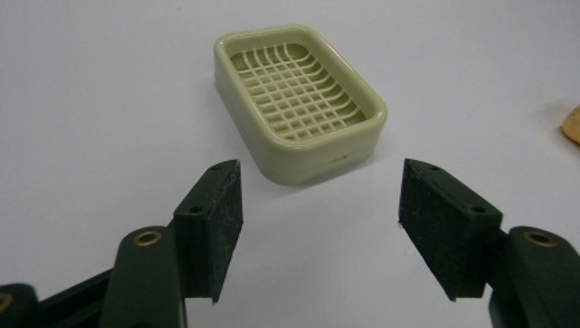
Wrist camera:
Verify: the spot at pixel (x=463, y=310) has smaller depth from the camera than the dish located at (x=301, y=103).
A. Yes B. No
A.
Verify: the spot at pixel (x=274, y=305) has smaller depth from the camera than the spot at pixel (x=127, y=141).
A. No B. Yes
B.
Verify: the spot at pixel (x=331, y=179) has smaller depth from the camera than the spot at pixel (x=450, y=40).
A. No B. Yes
B.
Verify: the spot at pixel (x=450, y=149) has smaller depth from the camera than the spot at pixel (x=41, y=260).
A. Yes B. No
B.
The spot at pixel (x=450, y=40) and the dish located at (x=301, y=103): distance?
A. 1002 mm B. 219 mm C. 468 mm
B.
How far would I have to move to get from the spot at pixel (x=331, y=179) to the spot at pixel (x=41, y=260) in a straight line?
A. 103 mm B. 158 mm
B.
